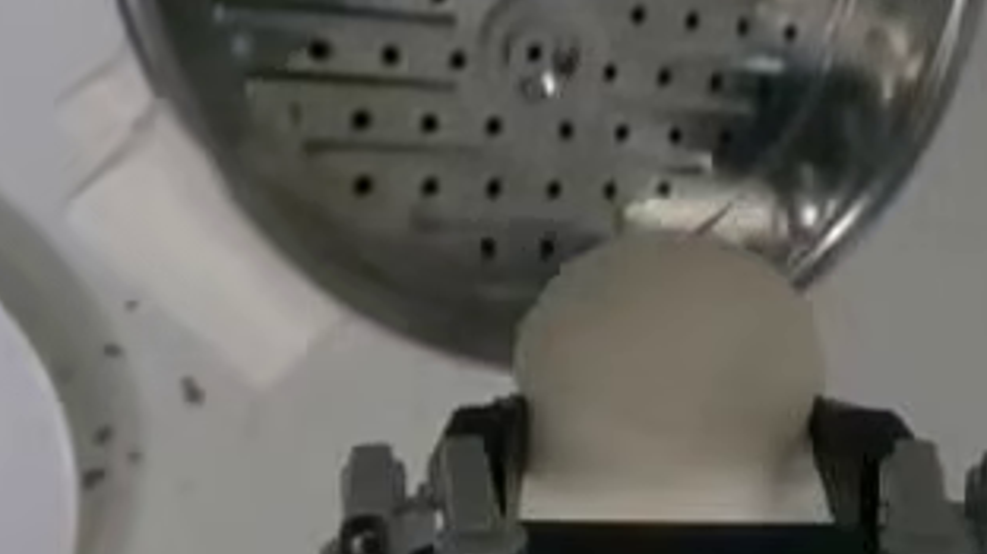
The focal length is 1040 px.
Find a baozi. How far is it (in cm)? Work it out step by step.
Pixel: (665, 371)
Opposite edges: (517, 378), (824, 378)
Apparent size = 824 - 517 = 307 px
True size ≈ 7.0 cm
Distance = focal length · true size / apparent size = 1040 · 7.0 / 307 = 23.7 cm
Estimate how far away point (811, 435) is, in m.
0.23
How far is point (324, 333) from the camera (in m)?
0.51
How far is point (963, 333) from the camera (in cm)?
71.9
